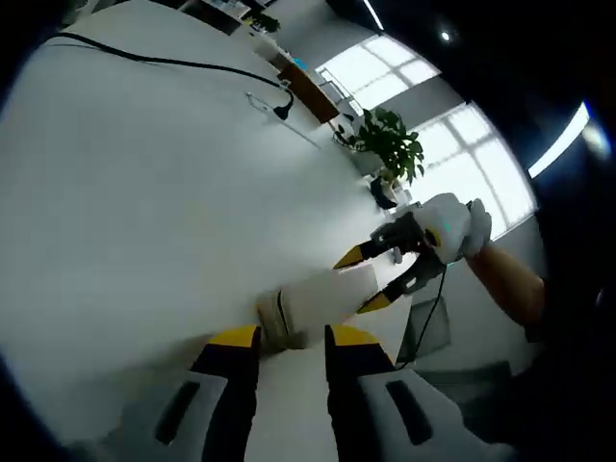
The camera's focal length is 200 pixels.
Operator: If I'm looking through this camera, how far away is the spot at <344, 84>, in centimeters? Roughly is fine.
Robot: 294 cm
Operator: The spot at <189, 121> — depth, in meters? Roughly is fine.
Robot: 0.18 m
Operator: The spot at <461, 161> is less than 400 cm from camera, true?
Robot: Yes
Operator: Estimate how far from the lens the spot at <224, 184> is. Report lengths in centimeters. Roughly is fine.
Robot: 19 cm
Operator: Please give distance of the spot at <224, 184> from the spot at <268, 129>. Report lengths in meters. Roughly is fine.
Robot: 0.19 m
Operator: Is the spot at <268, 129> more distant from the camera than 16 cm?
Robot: Yes
